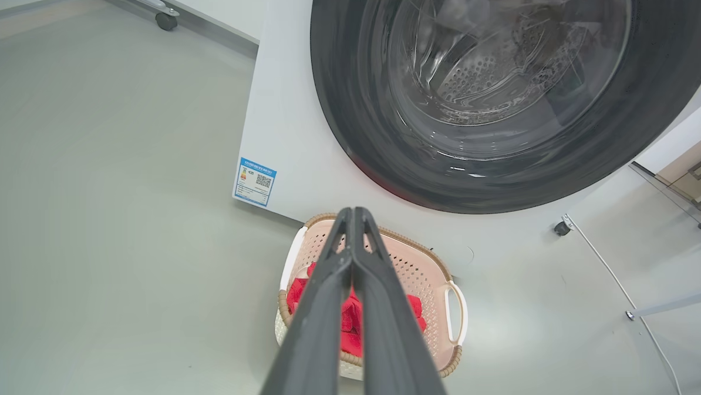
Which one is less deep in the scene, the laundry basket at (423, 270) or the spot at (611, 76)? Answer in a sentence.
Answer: Of the laundry basket at (423, 270) and the spot at (611, 76), the camera is closer to the spot at (611, 76).
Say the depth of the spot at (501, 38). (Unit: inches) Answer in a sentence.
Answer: In camera coordinates, the spot at (501, 38) has a depth of 15.6 inches.
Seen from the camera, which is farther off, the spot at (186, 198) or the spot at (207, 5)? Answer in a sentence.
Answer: Of the pair the spot at (186, 198) and the spot at (207, 5), the one farther out is the spot at (207, 5).
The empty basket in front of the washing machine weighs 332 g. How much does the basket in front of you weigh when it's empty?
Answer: It weighs 332 g when empty.
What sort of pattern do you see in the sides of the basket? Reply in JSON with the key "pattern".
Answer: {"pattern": "small holes"}
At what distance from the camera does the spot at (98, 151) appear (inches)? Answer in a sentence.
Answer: The spot at (98, 151) lies at roughly 22.9 inches from the camera.
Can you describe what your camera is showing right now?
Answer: My gripper is pointing down at a basket with red fabric in it, on a plain floor in front of a white washing machine with a dark round door.
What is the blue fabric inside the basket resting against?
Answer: The fabric is red, not blue.
